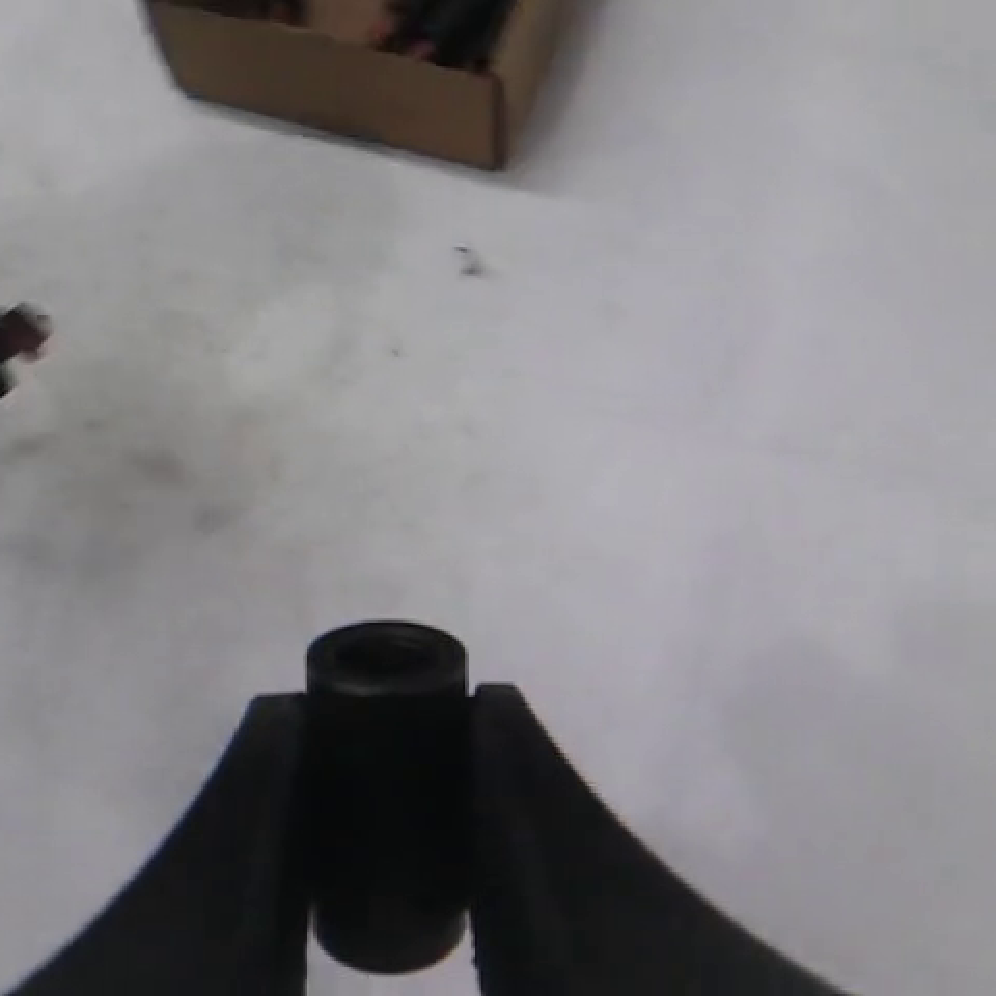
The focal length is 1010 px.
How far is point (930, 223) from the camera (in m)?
0.372
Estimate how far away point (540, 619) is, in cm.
32.4
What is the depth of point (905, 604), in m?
0.320
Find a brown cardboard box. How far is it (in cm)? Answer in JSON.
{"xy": [312, 73], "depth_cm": 38.4}
